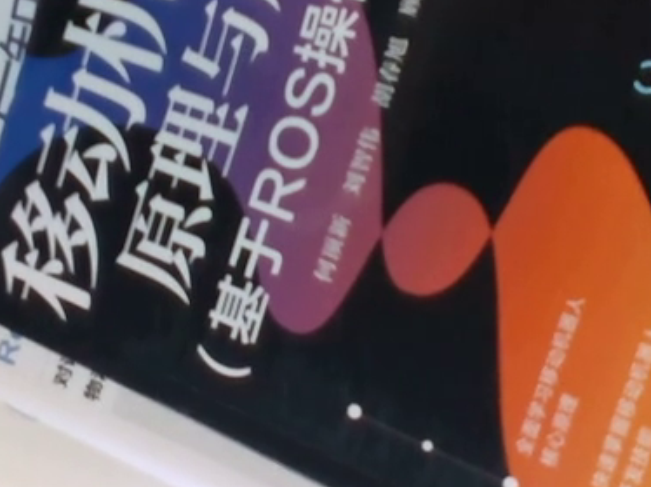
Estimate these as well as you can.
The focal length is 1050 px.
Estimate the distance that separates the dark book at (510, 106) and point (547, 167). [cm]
1.5 cm.
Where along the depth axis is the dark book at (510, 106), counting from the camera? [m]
0.215 m.
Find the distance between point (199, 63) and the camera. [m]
0.249 m.
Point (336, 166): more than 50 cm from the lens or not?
No.
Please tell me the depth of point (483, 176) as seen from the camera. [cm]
21.8 cm.
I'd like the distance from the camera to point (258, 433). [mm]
247 mm.
